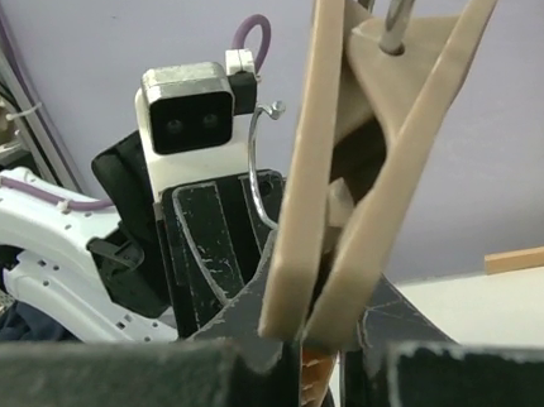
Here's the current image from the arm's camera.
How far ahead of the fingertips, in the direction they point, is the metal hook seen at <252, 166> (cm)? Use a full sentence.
The fingertips would draw even with the metal hook seen at <252, 166> after a forward move of 10.9 centimeters.
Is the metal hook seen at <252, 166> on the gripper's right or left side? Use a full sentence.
For alignment with the metal hook seen at <252, 166>, the direction of travel is left.
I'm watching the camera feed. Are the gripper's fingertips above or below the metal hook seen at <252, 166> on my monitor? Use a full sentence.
In the picture, the gripper's fingertips are below the metal hook seen at <252, 166>.
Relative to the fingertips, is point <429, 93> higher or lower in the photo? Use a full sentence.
In the photo, point <429, 93> appears higher than the fingertips.
